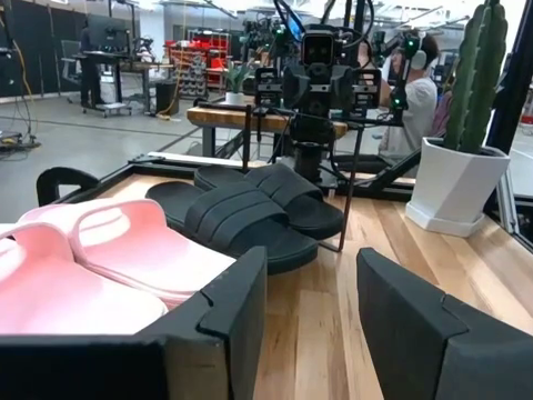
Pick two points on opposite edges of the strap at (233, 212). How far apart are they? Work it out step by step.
Physical size ≈ 9.3 cm
Edges: (189, 232), (267, 197)
Size in pixels = √((267 − 189)² + (232 − 197)²) = 85 px
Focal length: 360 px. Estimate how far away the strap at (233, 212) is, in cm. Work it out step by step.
Depth = focal length × physical size / size in pixels = 360 × 9.3 / 85 = 39.4 cm
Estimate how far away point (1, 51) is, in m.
3.524
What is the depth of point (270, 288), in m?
0.425
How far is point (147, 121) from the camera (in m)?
5.667
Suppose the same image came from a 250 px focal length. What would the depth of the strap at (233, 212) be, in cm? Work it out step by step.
Depth = focal length × physical size / size in pixels = 250 × 9.3 / 85 = 27.4 cm
